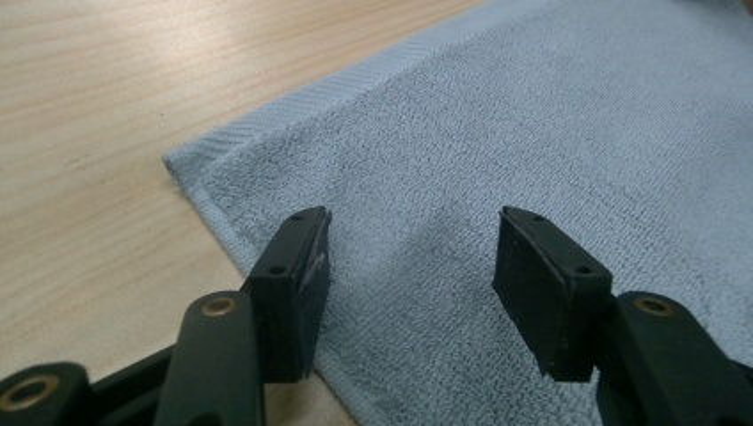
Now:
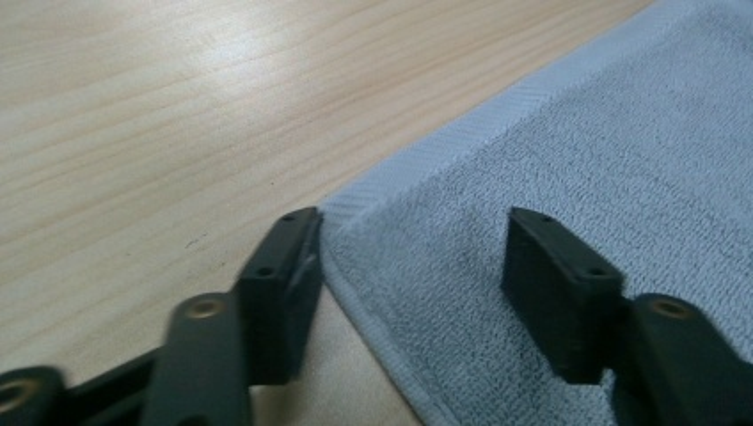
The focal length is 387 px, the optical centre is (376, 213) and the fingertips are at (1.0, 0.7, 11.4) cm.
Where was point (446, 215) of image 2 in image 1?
[320, 150]
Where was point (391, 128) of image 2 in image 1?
[287, 72]
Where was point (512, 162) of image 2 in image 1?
[390, 105]
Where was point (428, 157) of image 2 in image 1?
[311, 100]
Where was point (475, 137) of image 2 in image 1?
[358, 84]
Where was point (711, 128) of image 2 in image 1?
[575, 82]
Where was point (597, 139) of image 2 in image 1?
[472, 88]
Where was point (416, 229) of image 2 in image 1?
[289, 162]
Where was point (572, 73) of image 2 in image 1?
[458, 32]
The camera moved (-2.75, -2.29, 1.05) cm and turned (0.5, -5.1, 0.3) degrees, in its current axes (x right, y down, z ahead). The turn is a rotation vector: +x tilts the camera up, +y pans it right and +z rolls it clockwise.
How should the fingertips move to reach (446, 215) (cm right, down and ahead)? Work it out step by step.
In image 1: (320, 150)
Lens distortion: small
Without the rotation = (320, 150) rotated by (-0.5, 5.1, -0.3) degrees = (355, 154)
Disparity in x = 355 - 446 = -91 px
Pixels from centre = 355 - 376 = -21 px
Depth = (focal length * move right - pixels from centre * move ahead) / disparity = (387 * (-2.75) - (-21) * 1.05) / (-91) = (-1064.25 - (-22.05)) / (-91) = -1042.2 / (-91) = 11.5 cm
Right of the camera = (x - centre x) * depth / focal length = (446 - 376) * 11.5 / 387 = 2.1 cm
Down from the camera = (y - centre y) * depth / focal length = (215 - 213) * 11.5 / 387 = 0.1 cm
Offset = (right, down, depth) - fingertips = (2.1, 0.1, 11.5) - (1.0, 0.7, 11.4) = (1.1, -0.6, 0.1) cm
Is that point where the fingertips would close? yes
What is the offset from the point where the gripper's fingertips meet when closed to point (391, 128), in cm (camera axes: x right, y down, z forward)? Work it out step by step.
In image 1: (287, 72)
Lens distortion: small
Without the rotation = (287, 72) rotated by (-0.5, 5.1, -0.3) degrees = (322, 78)
Disparity in x = 322 - 391 = -69 px
Pixels from centre = 322 - 376 = -54 px
Depth = (focal length * move right - pixels from centre * move ahead) / disparity = (387 * (-2.75) - (-54) * 1.05) / (-69) = (-1064.25 - (-56.7)) / (-69) = -1007.55 / (-69) = 14.6 cm
Right of the camera = (x - centre x) * depth / focal length = (391 - 376) * 14.6 / 387 = 0.6 cm
Down from the camera = (y - centre y) * depth / focal length = (128 - 213) * 14.6 / 387 = -3.2 cm
Offset = (right, down, depth) - fingertips = (0.6, -3.2, 14.6) - (1.0, 0.7, 11.4) = (-0.4, -3.9, 3.2) cm
Is that point where the fingertips would close? no
